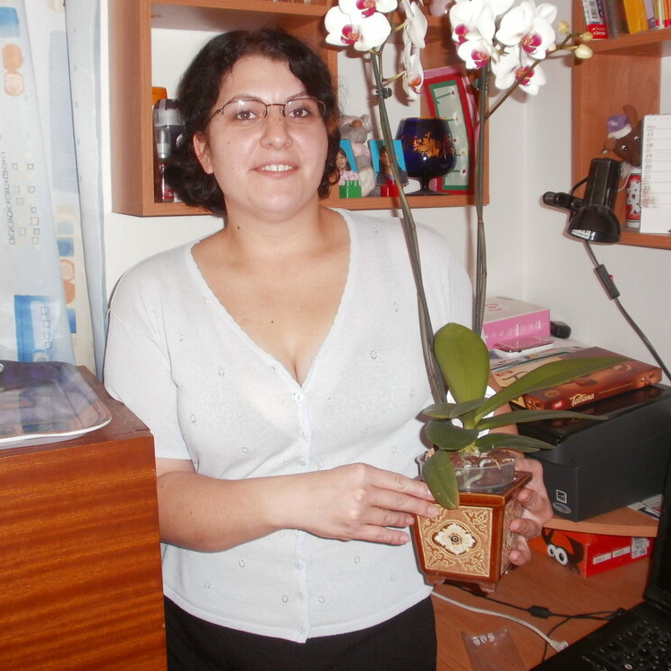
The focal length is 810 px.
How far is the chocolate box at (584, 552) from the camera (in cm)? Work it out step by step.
Edge pixels: (531, 544), (649, 554)
Real size: about 19.7 cm
Size in pixels = sqrt((649 - 531)^2 + (554 - 544)^2) = 118 px
Distance from the camera = focal length * real size / size in pixels = 810 * 19.7 / 118 = 135.2 cm
